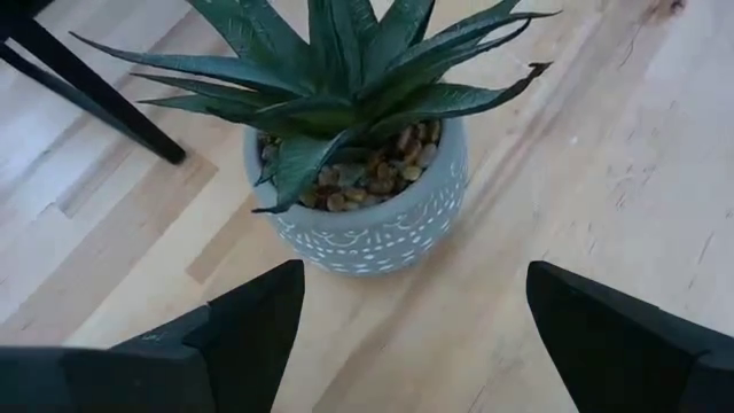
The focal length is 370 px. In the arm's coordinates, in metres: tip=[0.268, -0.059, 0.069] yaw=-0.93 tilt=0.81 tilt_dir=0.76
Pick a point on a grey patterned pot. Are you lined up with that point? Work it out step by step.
Grey patterned pot: pixel (367, 212)
Spot straight below the gripper: (411, 320)
Error right in the image: about -0.012 m
Error up in the image: about 0.025 m
Image right, in the arm's axes = (cos(yaw), sin(yaw)) = (cos(-0.93), sin(-0.93)) = (0.598, -0.802)
Image up, in the arm's axes = (-sin(yaw), cos(yaw)) = (0.802, 0.598)
Move = error right * image right + error up * image up = -0.012 * (0.598, -0.802) + 0.025 * (0.802, 0.598) = (0.013, 0.025) m
Target = tip + move = (0.268, -0.059) + (0.013, 0.025) = (0.281, -0.034) m
Length of the move = sqrt(0.013^2 + 0.025^2) = 0.028 m
Lined up (within 0.02 m)? 0.028 >= 0.02, so no
